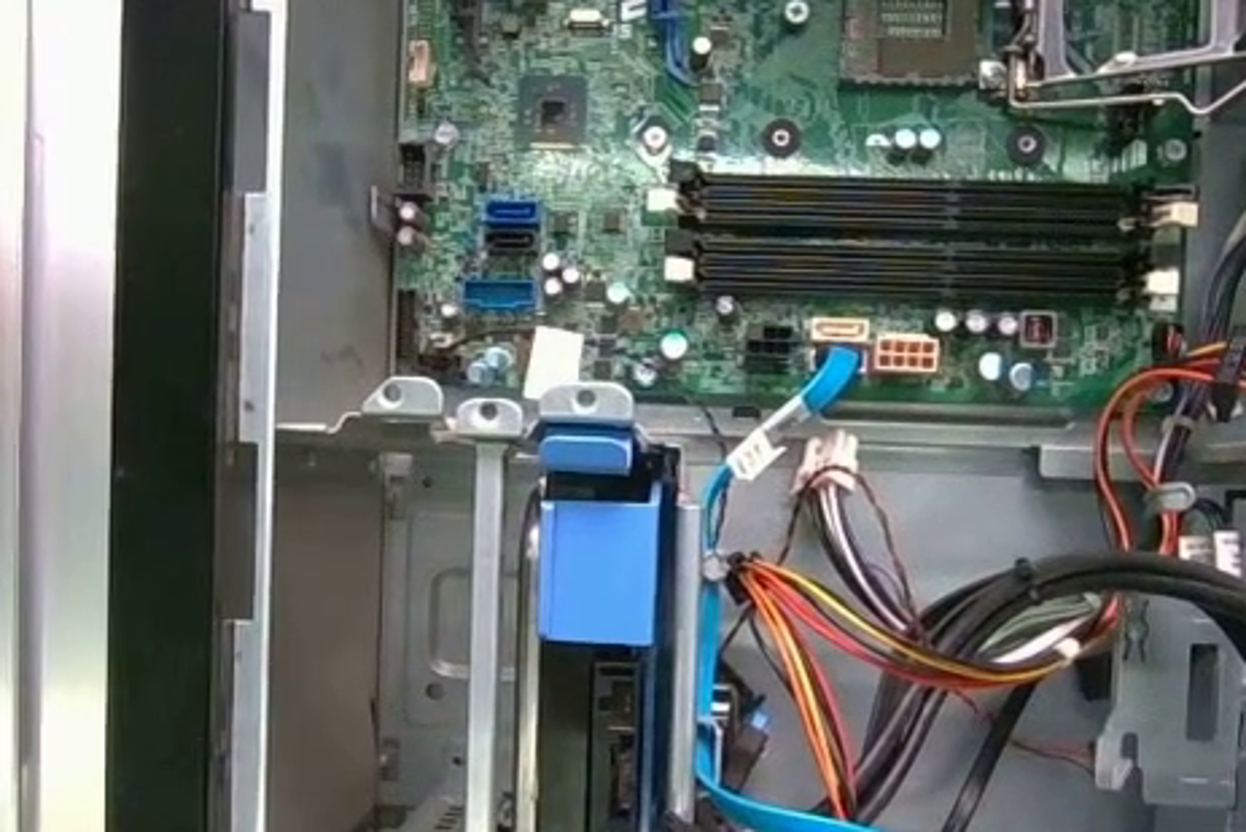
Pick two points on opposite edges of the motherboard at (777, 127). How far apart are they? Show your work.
Actual size ≈ 24.3 cm
Edges: (402, 116), (1195, 141)
Apparent size = √((1195 - 402)² + (141 - 116)²) = 793 px
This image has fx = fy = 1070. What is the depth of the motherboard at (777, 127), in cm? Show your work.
Distance from the camera = focal length × actual size / apparent size = 1070 × 24.3 / 793 = 32.8 cm
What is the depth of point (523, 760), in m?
0.204
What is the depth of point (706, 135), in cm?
32.7
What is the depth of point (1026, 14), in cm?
31.5
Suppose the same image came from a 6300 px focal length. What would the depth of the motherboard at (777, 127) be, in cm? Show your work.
Distance from the camera = focal length × actual size / apparent size = 6300 × 24.3 / 793 = 193.1 cm
